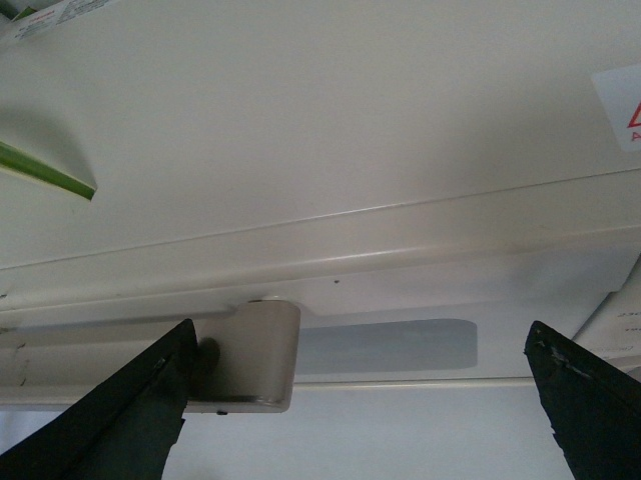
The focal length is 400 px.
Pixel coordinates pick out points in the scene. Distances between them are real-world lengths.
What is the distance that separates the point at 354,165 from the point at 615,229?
58 mm

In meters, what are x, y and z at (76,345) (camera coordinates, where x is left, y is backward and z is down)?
(0.077, -0.124, 0.032)

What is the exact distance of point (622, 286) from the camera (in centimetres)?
9.7

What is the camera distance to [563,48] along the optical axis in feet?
0.32

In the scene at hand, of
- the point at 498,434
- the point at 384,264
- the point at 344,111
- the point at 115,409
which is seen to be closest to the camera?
the point at 115,409

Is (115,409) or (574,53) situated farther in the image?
(574,53)

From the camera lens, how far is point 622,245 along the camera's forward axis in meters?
0.08

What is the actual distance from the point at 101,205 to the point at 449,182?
0.357ft

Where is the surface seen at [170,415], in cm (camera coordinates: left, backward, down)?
(3.3, -8.6, 3.7)

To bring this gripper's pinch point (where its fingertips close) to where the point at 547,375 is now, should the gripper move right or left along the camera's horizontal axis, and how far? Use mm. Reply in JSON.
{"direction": "right", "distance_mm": 45}

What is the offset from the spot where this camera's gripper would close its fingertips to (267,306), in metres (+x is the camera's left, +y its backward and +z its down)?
(0.022, -0.008, -0.006)

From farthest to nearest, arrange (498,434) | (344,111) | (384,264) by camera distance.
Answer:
(498,434) > (344,111) > (384,264)

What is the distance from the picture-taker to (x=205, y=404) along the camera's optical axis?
0.10 metres

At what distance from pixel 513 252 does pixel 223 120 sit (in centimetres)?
9.5

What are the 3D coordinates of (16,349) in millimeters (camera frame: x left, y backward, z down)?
(102, -133, 35)

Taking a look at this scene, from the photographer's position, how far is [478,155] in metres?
0.09

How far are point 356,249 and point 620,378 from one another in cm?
5.9

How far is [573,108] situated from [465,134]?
0.078ft

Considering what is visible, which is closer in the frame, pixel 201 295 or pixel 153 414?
pixel 153 414

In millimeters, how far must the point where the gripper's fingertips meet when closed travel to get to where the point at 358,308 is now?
16

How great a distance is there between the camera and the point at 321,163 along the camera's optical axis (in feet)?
0.35

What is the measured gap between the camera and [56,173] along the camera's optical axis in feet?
0.43

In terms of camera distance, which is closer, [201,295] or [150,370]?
[150,370]

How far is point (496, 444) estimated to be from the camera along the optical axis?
0.776 ft

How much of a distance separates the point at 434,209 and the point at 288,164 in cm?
4.3

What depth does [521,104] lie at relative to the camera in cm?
9.5

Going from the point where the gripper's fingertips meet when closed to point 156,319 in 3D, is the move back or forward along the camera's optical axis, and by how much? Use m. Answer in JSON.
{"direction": "forward", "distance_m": 0.021}
